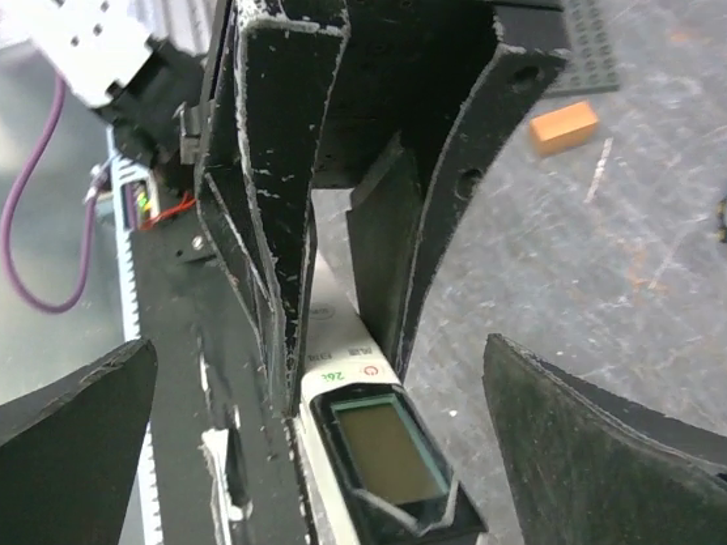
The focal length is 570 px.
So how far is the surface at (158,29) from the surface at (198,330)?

Around 37.1 centimeters.

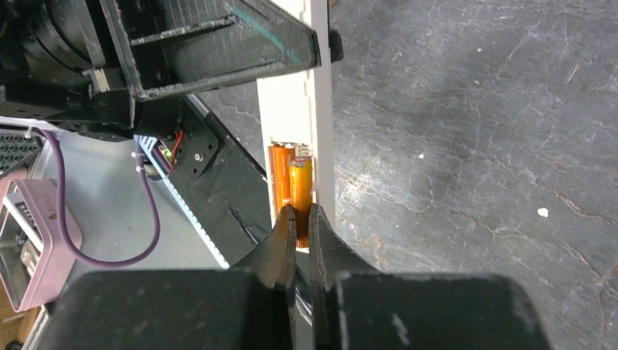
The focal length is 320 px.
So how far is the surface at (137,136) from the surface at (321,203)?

Around 43.3 centimeters.

